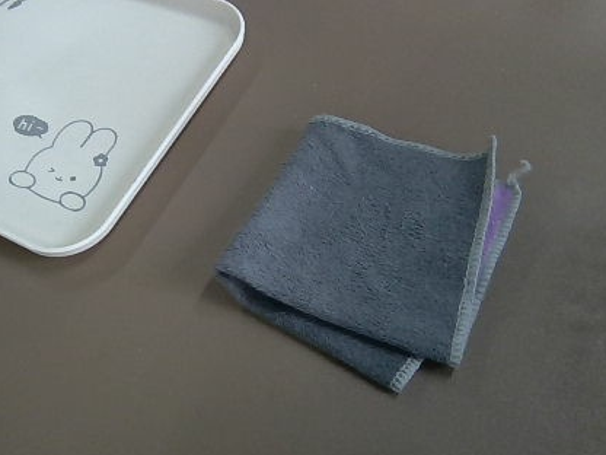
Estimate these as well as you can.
[INFO] the cloth width estimate: 0.121 m
[INFO] camera depth of the cloth: 0.350 m
